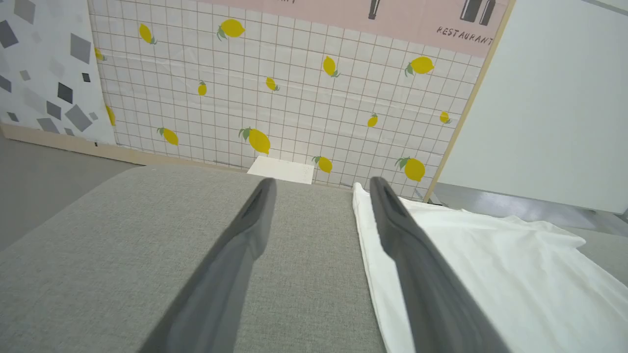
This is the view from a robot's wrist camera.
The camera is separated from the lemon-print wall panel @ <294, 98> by 833mm.
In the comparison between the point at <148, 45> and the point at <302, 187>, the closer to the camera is the point at <302, 187>.
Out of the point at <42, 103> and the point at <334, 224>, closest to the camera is the point at <334, 224>.
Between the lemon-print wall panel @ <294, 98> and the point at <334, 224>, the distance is 606mm.
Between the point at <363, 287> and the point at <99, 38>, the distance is 1076mm.
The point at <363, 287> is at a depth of 238mm.
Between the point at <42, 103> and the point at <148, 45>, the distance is 548mm.
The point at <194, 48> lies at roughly 779mm from the camera.
